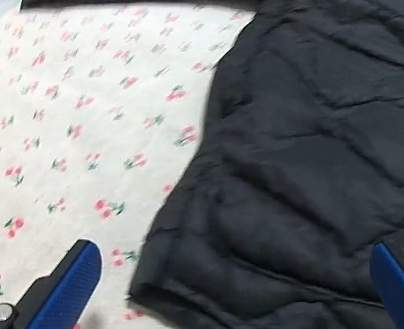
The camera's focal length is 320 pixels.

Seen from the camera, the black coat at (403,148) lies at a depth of 6.7 inches.
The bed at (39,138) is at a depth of 8.1 inches.
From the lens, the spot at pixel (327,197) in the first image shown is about 5.8 inches away.
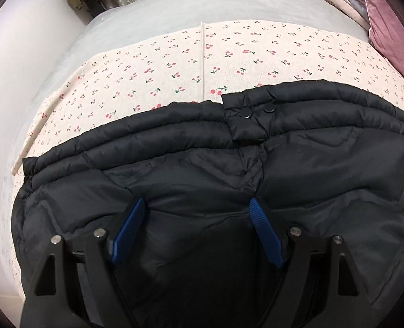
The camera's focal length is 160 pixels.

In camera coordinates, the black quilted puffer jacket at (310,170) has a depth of 4.0 inches.
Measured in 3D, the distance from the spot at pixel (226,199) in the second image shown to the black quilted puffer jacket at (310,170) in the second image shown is 2.6 inches.
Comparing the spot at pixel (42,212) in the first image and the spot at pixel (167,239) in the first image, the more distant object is the spot at pixel (42,212) in the first image.
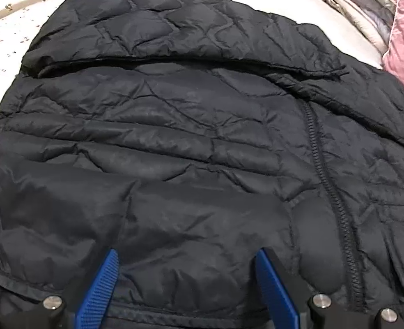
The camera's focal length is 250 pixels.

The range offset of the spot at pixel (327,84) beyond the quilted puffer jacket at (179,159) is 3.8 inches.
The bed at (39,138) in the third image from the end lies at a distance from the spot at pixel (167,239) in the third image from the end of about 5.1 inches.
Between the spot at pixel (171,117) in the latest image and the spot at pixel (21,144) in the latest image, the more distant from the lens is the spot at pixel (171,117) in the latest image.
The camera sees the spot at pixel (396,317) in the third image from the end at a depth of 2.9 inches.
